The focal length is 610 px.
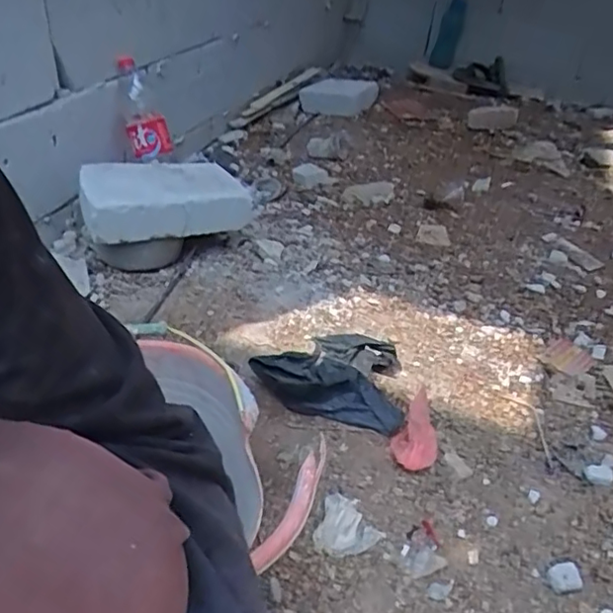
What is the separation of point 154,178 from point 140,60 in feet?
1.027

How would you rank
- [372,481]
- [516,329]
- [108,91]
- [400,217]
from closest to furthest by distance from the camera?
[372,481] → [516,329] → [108,91] → [400,217]

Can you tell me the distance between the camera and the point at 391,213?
1.348 metres

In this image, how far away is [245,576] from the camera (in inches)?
13.58

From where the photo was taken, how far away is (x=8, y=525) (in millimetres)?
196

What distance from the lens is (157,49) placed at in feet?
4.345

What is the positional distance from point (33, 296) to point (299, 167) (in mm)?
1262

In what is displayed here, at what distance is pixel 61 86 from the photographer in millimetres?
1080

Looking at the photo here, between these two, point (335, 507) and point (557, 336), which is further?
point (557, 336)

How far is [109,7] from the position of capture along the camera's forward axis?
1.114 meters

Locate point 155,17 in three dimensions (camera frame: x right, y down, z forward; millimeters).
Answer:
(-320, -613, 1284)

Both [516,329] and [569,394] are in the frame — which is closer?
[569,394]

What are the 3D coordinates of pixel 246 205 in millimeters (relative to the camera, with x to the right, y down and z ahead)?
(-106, -179, 1073)

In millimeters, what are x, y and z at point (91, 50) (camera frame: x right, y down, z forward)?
(-394, -468, 1108)

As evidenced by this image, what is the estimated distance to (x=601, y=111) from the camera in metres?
2.079

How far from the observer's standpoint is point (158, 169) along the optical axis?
117.3 cm

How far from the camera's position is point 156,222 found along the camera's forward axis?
1.064 metres

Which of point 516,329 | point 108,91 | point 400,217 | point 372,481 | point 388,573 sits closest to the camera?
point 388,573

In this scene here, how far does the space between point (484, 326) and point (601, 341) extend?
0.651ft

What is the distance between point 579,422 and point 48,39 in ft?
3.442

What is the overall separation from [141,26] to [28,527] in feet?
4.128

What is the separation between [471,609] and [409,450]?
0.665 ft

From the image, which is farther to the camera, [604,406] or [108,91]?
[108,91]
